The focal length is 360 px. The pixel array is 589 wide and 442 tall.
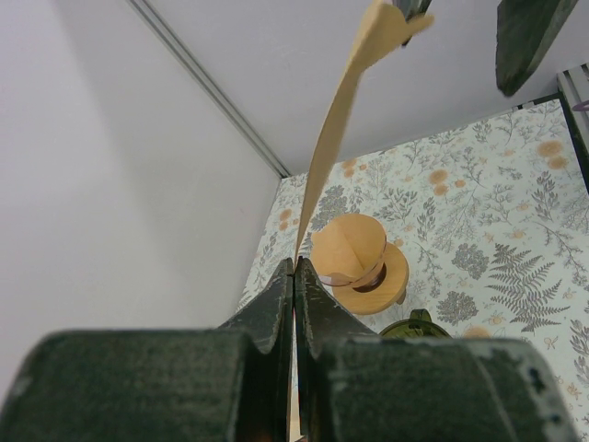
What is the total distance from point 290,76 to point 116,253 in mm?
565

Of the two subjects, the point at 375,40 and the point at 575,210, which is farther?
the point at 575,210

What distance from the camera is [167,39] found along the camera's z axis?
83.8cm

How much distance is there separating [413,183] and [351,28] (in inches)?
14.10

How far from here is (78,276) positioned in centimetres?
59.8

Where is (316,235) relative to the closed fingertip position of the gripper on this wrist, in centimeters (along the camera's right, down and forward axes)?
(2.5, 0.0, 37.5)

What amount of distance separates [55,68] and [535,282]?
34.16 inches

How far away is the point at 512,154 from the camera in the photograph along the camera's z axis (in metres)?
0.699

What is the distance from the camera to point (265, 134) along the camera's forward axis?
104.3cm

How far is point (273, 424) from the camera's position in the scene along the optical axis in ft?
0.210

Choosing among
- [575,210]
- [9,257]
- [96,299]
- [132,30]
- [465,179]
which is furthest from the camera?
[132,30]

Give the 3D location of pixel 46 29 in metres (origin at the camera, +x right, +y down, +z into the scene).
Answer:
(-0.445, -0.337, 0.627)

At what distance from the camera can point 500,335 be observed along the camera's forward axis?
522 mm

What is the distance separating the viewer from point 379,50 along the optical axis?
11.6 cm

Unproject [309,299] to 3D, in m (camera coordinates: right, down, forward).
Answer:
(0.003, 0.022, 0.101)

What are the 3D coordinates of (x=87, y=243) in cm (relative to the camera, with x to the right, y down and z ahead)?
(-36.8, 3.7, 62.1)

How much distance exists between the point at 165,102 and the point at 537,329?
32.59 inches

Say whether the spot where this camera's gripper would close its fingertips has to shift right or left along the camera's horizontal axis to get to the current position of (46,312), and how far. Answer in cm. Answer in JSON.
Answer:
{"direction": "left", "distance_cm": 38.9}

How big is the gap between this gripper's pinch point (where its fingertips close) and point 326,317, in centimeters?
6.2

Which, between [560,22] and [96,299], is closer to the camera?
[560,22]

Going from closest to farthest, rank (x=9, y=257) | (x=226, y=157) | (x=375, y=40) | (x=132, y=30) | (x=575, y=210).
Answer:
(x=375, y=40), (x=9, y=257), (x=575, y=210), (x=132, y=30), (x=226, y=157)

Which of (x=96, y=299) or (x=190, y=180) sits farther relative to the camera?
(x=190, y=180)

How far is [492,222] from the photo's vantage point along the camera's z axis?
2.081ft

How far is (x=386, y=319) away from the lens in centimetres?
63.8

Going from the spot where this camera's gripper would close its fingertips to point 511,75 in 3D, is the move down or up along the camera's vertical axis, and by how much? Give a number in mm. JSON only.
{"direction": "up", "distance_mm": 70}

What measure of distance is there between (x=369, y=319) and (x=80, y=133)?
2.037 ft

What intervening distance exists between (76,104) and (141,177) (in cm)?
16.9
